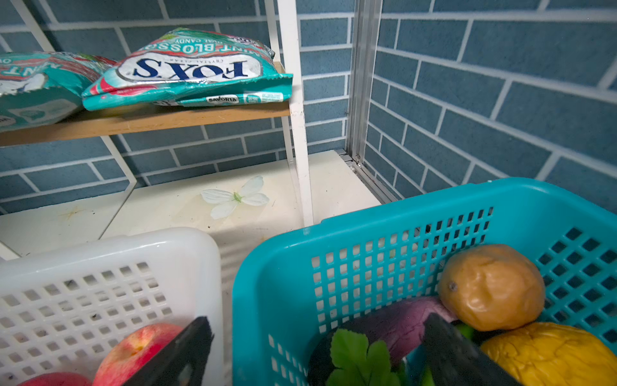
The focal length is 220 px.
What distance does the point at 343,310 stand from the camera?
183mm

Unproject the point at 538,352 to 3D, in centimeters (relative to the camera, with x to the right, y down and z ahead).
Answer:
(14.6, 9.1, 14.0)

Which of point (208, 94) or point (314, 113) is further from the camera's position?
point (314, 113)

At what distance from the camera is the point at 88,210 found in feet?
1.133

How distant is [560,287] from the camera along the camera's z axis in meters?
0.174

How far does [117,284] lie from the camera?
0.149 m

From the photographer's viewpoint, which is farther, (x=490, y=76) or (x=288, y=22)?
(x=490, y=76)

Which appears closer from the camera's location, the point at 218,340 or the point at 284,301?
the point at 218,340

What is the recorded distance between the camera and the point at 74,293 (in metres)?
0.142

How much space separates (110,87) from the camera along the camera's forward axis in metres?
0.142

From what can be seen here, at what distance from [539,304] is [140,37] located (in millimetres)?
525

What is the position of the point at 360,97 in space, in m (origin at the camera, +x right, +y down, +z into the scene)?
(0.097, -0.198, 0.442)

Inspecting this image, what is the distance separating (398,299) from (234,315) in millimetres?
148

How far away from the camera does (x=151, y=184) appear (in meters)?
0.414

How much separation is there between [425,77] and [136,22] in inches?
15.91

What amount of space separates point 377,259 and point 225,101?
0.165 m

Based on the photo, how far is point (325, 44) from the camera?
38.9cm
